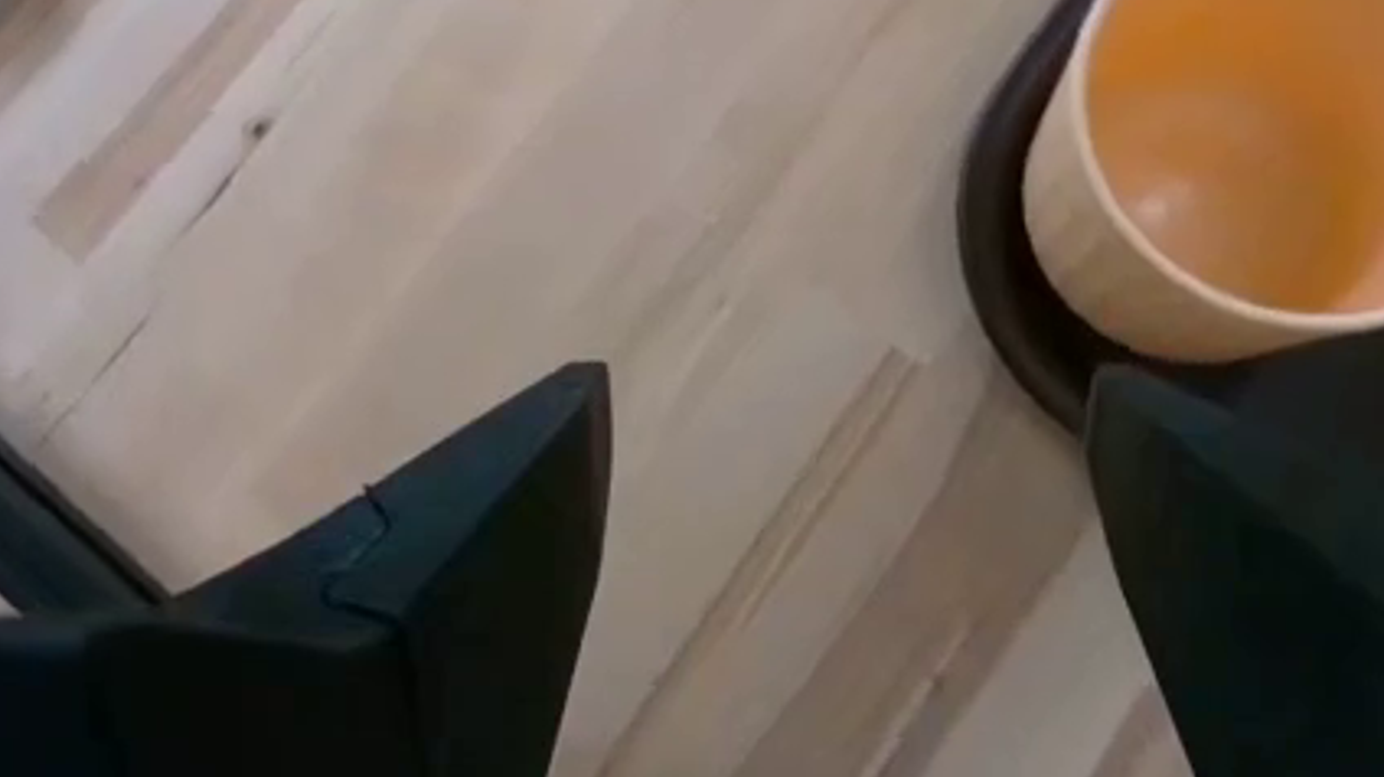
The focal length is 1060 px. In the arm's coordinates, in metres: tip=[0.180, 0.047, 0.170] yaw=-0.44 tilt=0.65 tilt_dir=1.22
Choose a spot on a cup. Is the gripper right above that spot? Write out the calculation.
Cup: pixel (1300, 132)
Going straight down, the gripper lands at: (863, 508)
Gap right in the image ≈ 0.114 m
Gap up in the image ≈ 0.090 m
Image right, in the arm's axes = (cos(yaw), sin(yaw)) = (cos(-0.44), sin(-0.44)) = (0.905, -0.426)
Image up, in the arm's axes = (-sin(yaw), cos(yaw)) = (0.426, 0.905)
Move = gap right × image right + gap up × image up = 0.114 × (0.905, -0.426) + 0.090 × (0.426, 0.905) = (0.142, 0.033) m
Target = tip + move = (0.180, 0.047) + (0.142, 0.033) = (0.322, 0.080) m
Distance to move = √(0.142² + 0.033²) = 0.146 m
Lined up (within 0.02 m)? 0.146 ≥ 0.02, so no
